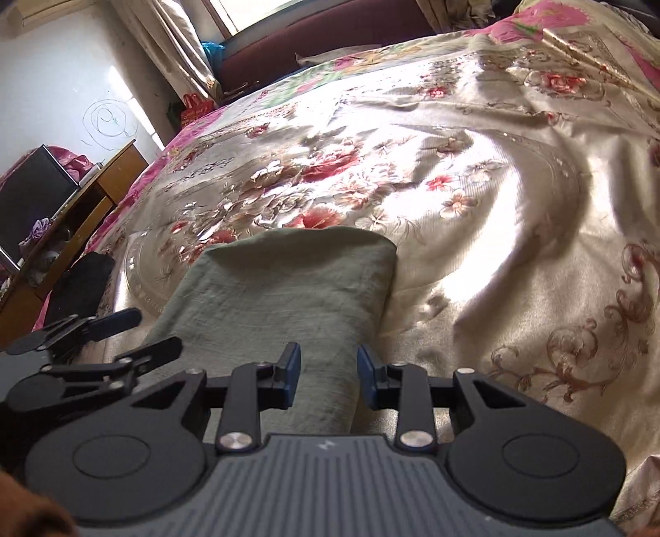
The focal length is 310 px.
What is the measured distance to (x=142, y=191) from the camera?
35.77 inches

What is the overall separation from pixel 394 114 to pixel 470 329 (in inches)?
16.53

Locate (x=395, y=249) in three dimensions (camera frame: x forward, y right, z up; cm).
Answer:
(24.6, 5.6, 2.4)

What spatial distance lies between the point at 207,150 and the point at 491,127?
0.683 metres

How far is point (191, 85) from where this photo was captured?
6.139 ft

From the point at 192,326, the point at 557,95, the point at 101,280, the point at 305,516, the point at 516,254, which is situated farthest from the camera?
the point at 101,280

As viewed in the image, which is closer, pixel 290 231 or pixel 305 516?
pixel 305 516

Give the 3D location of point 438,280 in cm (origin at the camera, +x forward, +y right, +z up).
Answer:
(22.0, 8.4, -0.1)

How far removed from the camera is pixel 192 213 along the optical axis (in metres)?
0.490

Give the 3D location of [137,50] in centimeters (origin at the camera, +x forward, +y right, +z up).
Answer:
(168.0, -158.8, 192.4)

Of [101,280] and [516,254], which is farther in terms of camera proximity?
[101,280]

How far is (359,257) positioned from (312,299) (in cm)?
5.0

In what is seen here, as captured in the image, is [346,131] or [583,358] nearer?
[583,358]

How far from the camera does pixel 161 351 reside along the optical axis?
179mm

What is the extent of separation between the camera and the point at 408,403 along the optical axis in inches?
2.79

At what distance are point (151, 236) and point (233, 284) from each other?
14.40 inches

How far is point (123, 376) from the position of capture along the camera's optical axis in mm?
142

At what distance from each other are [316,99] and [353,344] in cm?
68.7

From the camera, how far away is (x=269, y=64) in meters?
1.785

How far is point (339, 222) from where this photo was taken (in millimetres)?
315

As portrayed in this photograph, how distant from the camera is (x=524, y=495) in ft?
0.118

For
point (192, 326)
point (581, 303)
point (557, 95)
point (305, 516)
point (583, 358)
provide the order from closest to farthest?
point (305, 516), point (583, 358), point (581, 303), point (192, 326), point (557, 95)

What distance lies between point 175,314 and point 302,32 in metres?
2.182
